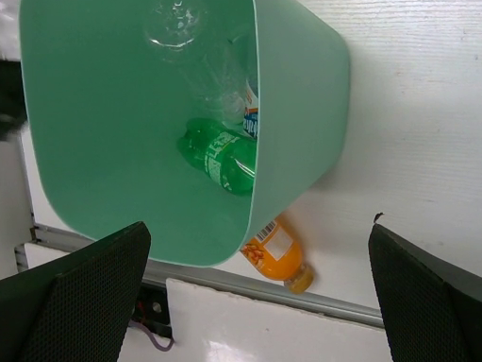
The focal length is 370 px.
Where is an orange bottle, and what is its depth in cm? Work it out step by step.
Pixel: (274, 252)
Edges: (265, 276), (299, 245)
Span in pixels = √((299 - 265)² + (276 - 245)²) = 46 px
True span ≈ 6.0 cm
Depth = focal length × true span / span in pixels = 370 × 6.0 / 46 = 48.3 cm
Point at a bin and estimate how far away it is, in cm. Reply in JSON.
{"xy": [108, 107], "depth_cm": 35.3}
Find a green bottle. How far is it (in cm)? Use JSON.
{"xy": [215, 149], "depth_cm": 40.4}
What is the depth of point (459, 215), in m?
0.42
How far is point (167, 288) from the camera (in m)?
0.64
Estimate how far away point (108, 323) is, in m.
0.11
